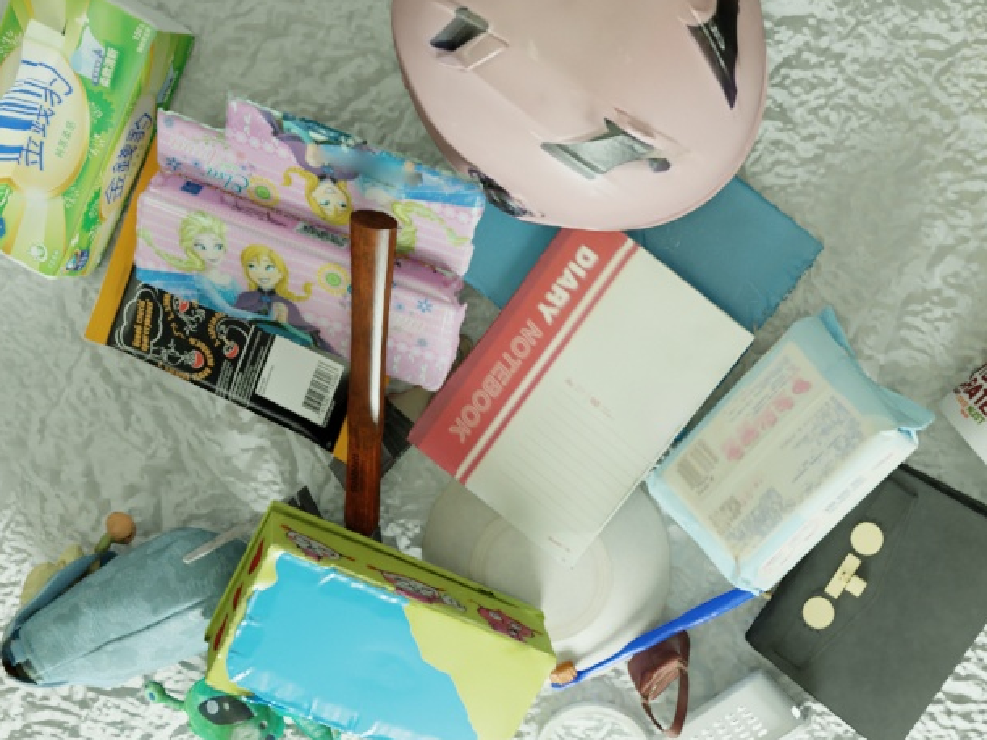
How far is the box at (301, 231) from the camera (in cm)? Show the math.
Opposite edges: (140, 198), (464, 317)
Physical size across the line of sight ≈ 22.9 cm
Size in pixels = sqrt((464 - 140)^2 + (317 - 198)^2) = 345 px
Focal length ≈ 1480 px
Distance from the camera = focal length * physical size / size in pixels = 1480 * 22.9 / 345 = 98.2 cm
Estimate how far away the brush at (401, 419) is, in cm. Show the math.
Opposite edges: (468, 336), (336, 480)
Physical size across the line of sight ≈ 14.3 cm
Size in pixels = sqrt((468 - 336)^2 + (480 - 336)^2) = 195 px
Distance from the camera = focal length * physical size / size in pixels = 1480 * 14.3 / 195 = 108.5 cm
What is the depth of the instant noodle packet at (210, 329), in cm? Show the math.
Opposite edges: (106, 266), (348, 384)
Physical size across the line of sight ≈ 19.4 cm
Size in pixels = sqrt((348 - 106)^2 + (384 - 266)^2) = 269 px
Distance from the camera = focal length * physical size / size in pixels = 1480 * 19.4 / 269 = 106.7 cm
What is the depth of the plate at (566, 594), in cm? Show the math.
Opposite edges: (422, 556), (670, 556)
Physical size across the line of sight ≈ 18.3 cm
Size in pixels = 670 - 422 = 248 px
Distance from the camera = focal length * physical size / size in pixels = 1480 * 18.3 / 248 = 109.2 cm
